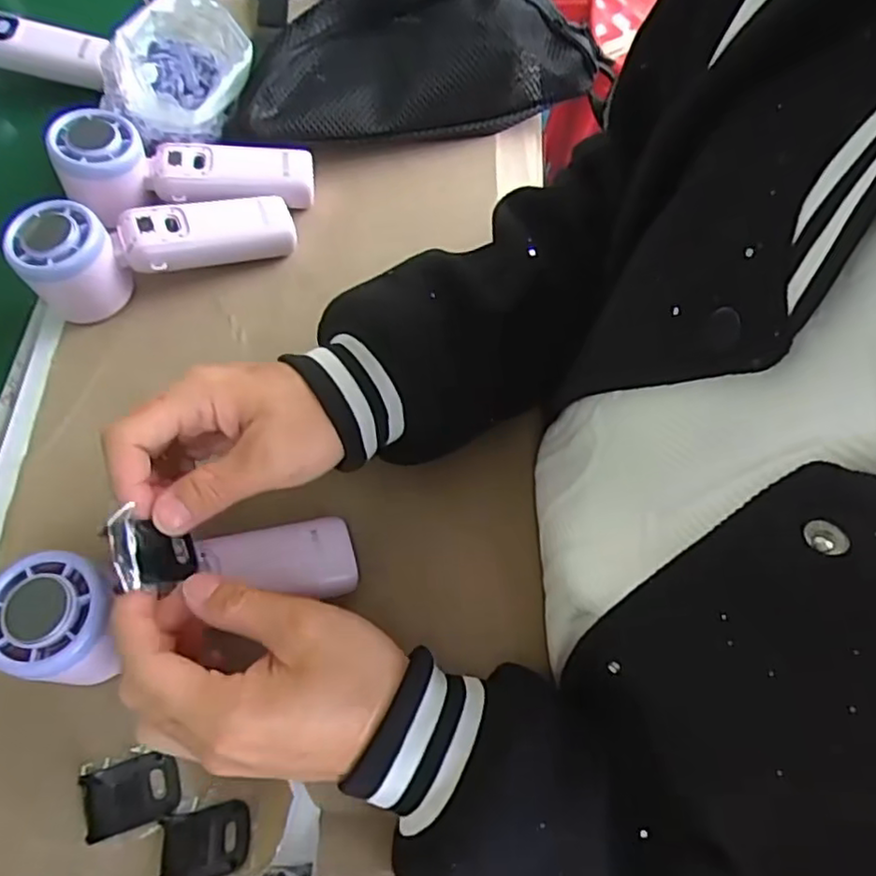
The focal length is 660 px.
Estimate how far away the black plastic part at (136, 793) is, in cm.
31.1
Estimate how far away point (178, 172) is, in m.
0.421
